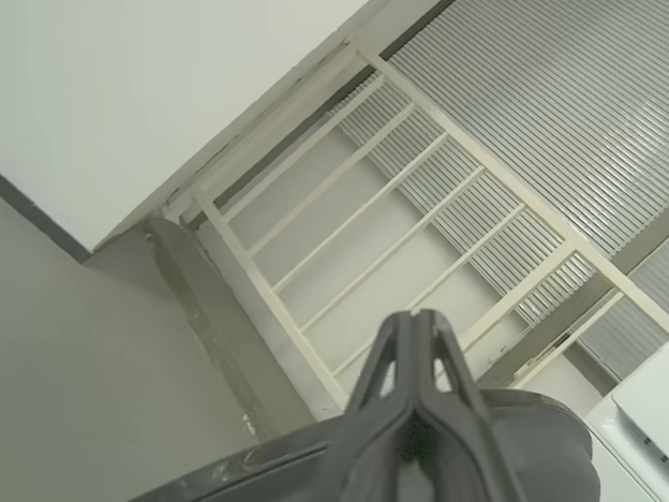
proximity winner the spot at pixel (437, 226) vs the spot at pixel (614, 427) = spot at pixel (614, 427)
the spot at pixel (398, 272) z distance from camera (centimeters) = 184
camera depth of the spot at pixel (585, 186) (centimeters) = 166
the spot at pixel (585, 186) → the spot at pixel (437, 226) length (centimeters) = 52
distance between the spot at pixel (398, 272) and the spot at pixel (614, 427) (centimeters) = 136
